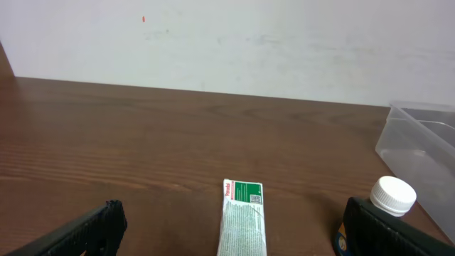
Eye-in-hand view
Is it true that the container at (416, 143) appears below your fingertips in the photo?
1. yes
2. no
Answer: 2
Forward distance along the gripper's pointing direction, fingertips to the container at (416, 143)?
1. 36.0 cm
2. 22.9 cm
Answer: 2
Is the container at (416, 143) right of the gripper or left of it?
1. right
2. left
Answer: 1
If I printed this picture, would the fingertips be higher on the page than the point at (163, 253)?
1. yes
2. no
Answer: 1
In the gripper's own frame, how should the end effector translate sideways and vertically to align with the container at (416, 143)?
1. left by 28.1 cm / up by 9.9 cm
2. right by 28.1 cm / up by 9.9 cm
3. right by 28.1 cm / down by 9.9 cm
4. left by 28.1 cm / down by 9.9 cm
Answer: 3
